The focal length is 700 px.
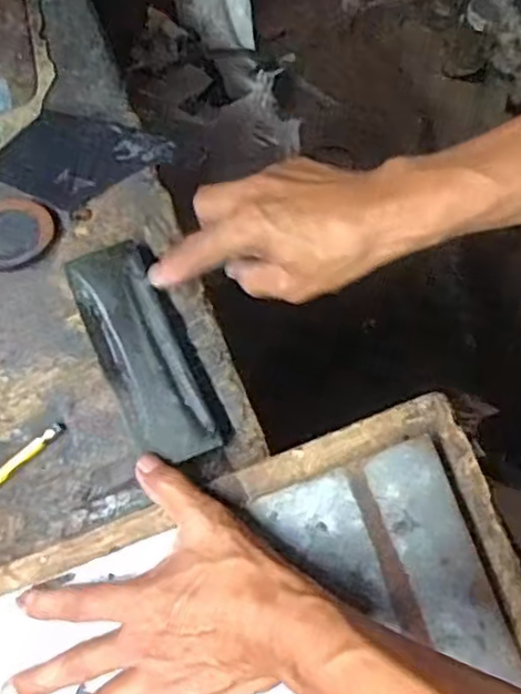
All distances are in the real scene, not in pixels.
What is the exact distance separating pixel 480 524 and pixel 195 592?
16.1cm

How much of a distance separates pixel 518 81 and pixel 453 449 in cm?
129.4

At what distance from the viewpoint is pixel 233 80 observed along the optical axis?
770mm

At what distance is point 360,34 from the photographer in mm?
1479

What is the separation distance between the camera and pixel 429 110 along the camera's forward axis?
1499mm

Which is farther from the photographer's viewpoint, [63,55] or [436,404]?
[63,55]

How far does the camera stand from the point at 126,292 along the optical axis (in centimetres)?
45.8

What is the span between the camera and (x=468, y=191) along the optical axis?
0.37 metres

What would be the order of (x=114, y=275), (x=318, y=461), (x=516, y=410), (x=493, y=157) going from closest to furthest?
(x=493, y=157) → (x=318, y=461) → (x=114, y=275) → (x=516, y=410)

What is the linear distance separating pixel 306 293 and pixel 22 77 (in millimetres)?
291

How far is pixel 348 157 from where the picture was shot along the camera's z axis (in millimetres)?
1434

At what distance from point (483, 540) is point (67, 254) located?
1.062 ft

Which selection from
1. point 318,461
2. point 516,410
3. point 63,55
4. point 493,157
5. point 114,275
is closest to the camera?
point 493,157

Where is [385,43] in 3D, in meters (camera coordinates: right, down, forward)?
(0.271, -0.658, 1.478)

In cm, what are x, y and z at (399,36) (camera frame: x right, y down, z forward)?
(30.2, -67.5, 147.6)

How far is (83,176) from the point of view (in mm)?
493

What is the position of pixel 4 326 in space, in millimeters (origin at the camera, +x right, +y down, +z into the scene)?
(-170, -14, 475)

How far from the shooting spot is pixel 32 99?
20.70 inches

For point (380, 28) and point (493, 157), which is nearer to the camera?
point (493, 157)

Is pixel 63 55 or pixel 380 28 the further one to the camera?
pixel 380 28

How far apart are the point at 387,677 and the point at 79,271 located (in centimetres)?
30.6

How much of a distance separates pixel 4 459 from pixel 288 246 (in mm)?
228

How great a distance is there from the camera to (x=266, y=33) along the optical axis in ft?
4.73
